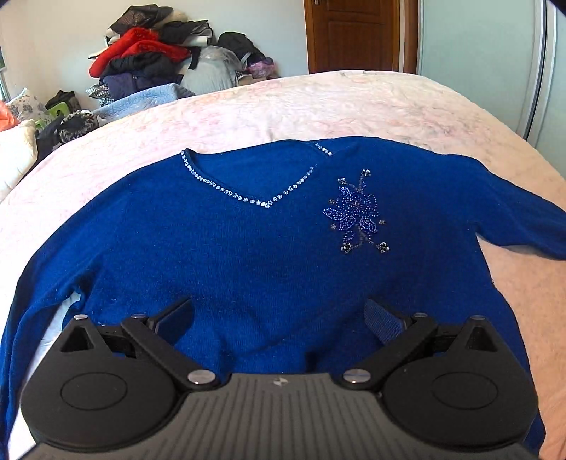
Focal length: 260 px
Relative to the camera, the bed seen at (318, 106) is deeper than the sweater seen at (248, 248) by 22.2 centimeters.
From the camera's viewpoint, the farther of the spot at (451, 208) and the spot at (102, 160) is the spot at (102, 160).
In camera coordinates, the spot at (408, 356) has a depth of 6.8 centimeters.
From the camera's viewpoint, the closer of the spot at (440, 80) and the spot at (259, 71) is the spot at (440, 80).
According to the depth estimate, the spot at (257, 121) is 43.1 centimeters from the camera.
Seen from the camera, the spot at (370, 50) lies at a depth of 189.8 centimeters.
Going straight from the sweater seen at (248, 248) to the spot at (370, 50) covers 254.3 centimeters.
